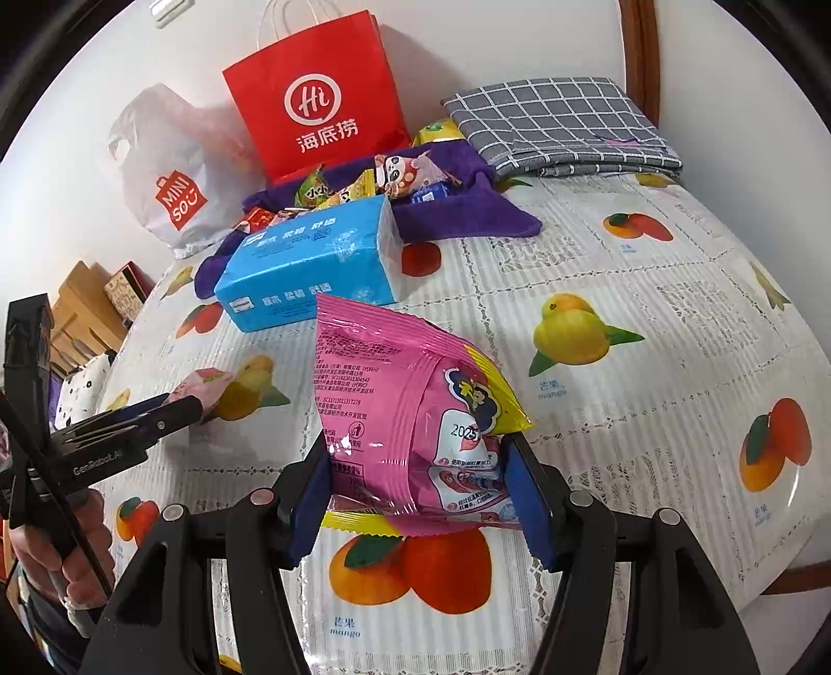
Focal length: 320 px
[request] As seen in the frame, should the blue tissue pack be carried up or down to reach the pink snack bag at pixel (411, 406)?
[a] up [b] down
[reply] [b] down
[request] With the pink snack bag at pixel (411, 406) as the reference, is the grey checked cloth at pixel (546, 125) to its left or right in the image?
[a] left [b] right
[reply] [b] right
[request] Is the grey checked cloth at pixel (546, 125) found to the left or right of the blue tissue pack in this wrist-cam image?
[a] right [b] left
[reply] [a] right
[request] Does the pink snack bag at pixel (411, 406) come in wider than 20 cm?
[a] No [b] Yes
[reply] [a] No
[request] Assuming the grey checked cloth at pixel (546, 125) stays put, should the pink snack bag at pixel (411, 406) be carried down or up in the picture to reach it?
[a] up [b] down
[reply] [a] up
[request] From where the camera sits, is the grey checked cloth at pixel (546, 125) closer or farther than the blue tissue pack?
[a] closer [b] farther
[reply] [b] farther
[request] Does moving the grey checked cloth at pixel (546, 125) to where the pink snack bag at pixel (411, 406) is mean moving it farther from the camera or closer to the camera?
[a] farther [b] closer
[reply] [b] closer
